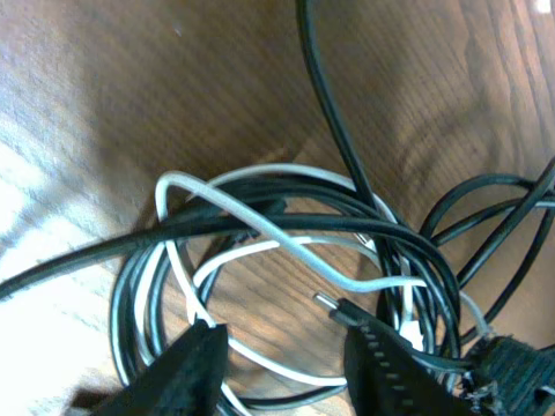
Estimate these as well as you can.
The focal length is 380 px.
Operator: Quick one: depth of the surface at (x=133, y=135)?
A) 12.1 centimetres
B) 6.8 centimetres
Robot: A
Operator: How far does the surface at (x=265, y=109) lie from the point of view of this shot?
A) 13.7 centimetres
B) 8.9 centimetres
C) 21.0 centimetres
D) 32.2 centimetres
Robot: A
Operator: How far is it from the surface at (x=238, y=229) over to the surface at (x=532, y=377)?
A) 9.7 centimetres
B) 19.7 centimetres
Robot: A
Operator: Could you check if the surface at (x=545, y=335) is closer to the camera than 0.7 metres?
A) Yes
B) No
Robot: A
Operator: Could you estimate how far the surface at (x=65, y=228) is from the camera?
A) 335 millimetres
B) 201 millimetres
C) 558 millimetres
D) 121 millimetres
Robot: D
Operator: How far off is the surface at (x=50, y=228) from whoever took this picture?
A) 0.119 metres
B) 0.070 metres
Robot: A
